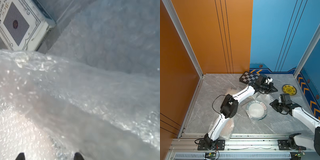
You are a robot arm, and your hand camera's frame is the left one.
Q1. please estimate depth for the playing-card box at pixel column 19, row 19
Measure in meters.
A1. About 0.152 m.

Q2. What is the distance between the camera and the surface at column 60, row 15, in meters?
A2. About 0.152 m.

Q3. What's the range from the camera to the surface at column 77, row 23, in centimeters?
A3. About 14.0 cm.

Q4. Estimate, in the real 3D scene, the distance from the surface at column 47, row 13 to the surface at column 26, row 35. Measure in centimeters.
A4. About 3.4 cm.

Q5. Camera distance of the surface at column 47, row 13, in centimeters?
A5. About 15.6 cm.

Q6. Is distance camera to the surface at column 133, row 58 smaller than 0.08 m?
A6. No.

